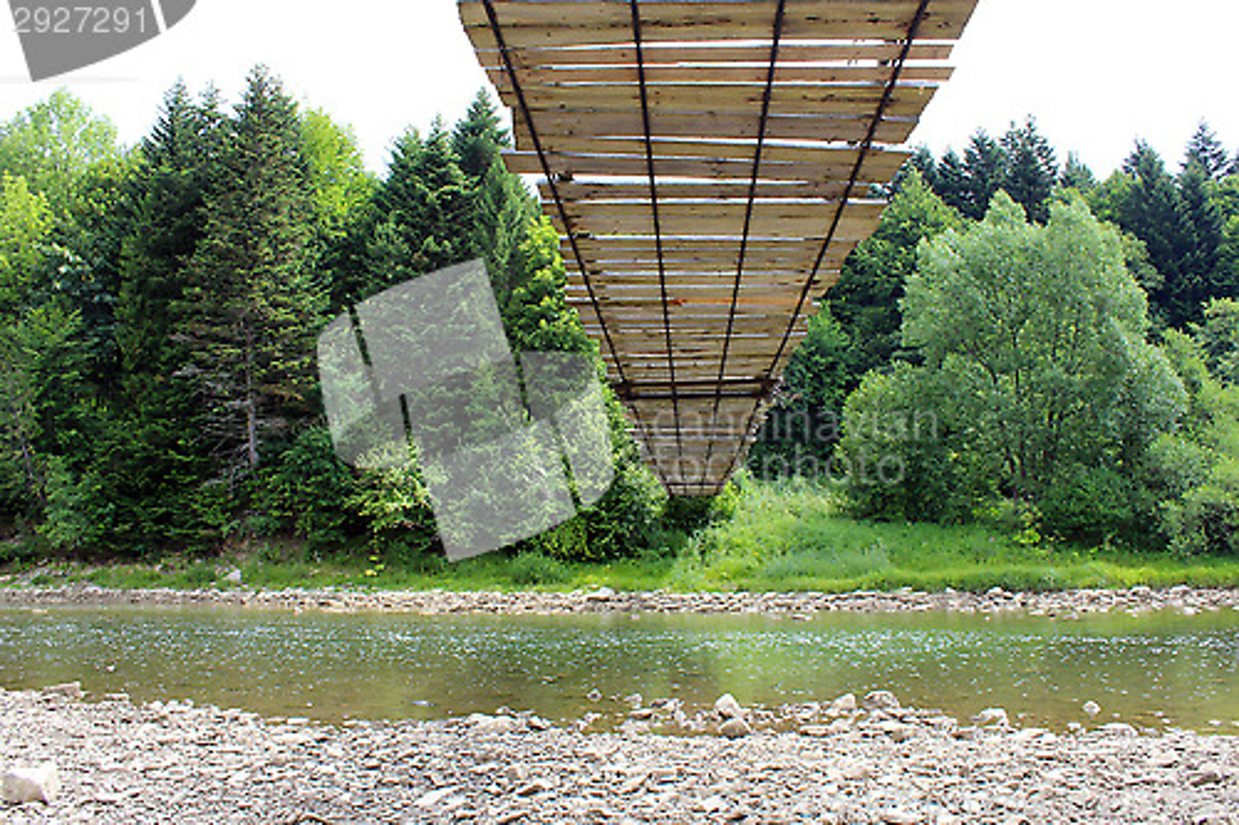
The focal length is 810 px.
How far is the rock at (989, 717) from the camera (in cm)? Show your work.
Endpoints: (970, 720), (1009, 719)
Real span ~ 35.8 cm
Apparent span = sqrt((1009 - 970)**2 + (720 - 719)**2) = 39 px
Distance = focal length * real span / apparent span = 810 * 35.8 / 39 = 743.5 cm
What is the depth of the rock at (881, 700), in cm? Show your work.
Endpoints: (862, 704), (899, 704)
Real span ~ 37.0 cm
Apparent span = 899 - 862 = 37 px
Distance = focal length * real span / apparent span = 810 * 37.0 / 37 = 810.0 cm
